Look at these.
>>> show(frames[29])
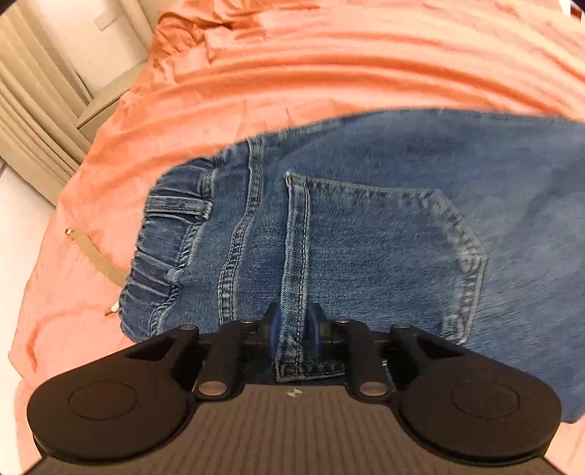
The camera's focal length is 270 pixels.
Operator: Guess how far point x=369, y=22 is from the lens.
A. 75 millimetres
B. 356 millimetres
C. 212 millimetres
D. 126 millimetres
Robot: B
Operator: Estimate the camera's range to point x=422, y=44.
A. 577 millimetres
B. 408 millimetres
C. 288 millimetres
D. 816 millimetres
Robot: C
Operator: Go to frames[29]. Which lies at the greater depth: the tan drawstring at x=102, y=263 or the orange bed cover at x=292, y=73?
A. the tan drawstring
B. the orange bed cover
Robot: B
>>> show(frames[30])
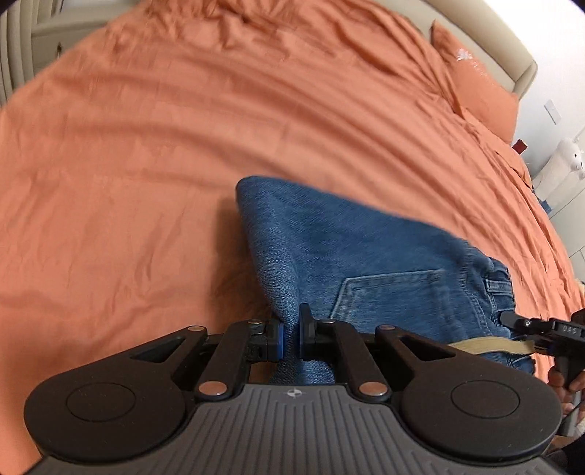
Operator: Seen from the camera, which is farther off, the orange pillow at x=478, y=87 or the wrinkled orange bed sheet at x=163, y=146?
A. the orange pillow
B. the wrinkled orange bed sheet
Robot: A
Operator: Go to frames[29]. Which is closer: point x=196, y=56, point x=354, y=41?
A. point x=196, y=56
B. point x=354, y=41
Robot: B
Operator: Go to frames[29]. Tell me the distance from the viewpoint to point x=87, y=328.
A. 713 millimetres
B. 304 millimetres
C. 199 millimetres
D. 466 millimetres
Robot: C
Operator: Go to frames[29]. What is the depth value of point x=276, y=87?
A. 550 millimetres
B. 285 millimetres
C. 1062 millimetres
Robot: B
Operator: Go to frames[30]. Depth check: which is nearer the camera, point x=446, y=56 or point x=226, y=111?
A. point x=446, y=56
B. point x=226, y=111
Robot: B
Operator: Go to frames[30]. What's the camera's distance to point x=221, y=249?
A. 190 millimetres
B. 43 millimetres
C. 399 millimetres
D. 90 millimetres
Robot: A
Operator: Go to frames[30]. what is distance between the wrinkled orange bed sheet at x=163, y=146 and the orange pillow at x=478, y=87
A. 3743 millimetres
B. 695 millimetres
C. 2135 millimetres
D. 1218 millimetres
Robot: D
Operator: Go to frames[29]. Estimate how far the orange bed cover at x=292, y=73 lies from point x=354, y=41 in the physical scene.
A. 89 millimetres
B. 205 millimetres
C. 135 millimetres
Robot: C
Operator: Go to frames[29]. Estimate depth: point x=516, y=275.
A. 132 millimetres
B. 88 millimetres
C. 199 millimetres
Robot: A
